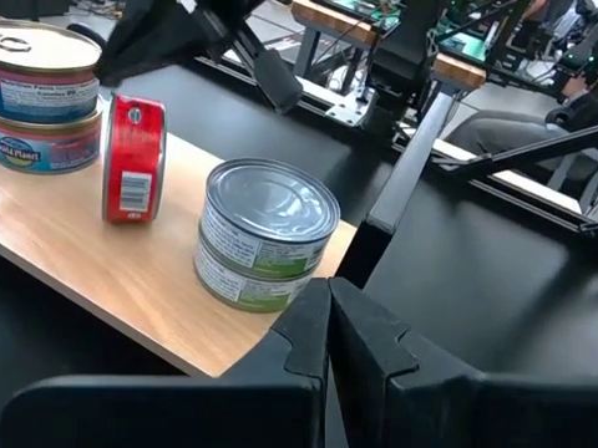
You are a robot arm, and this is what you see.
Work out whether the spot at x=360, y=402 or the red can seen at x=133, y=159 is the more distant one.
The red can seen at x=133, y=159.

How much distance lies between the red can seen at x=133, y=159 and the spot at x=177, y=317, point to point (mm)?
97 millimetres.

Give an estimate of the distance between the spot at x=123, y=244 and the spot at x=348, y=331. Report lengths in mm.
228 millimetres.

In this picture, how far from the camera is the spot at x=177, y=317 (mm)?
235 millimetres.

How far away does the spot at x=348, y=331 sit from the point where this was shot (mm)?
78 millimetres.

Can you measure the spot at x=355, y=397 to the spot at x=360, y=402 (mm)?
4 millimetres.

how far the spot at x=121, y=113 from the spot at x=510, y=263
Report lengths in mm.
453 millimetres.

